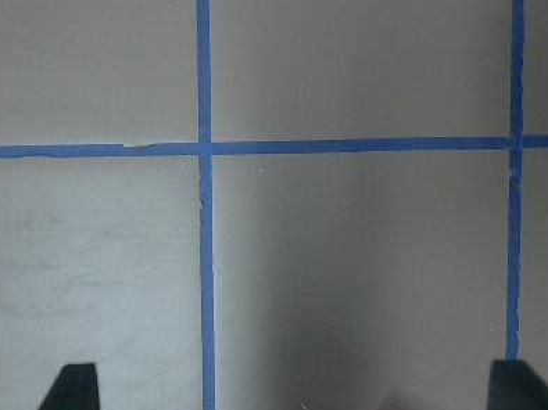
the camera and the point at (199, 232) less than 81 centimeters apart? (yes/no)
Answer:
Yes
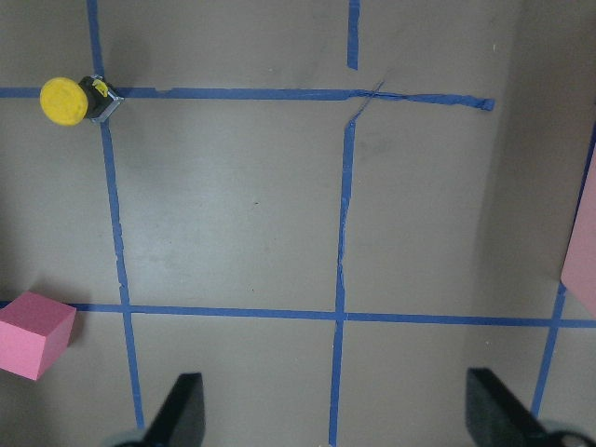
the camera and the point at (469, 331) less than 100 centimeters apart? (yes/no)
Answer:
Yes
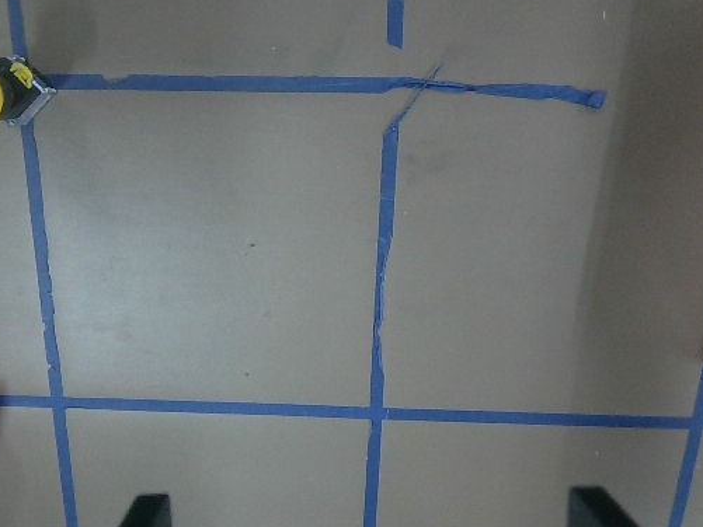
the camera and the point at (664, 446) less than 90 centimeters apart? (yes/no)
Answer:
Yes
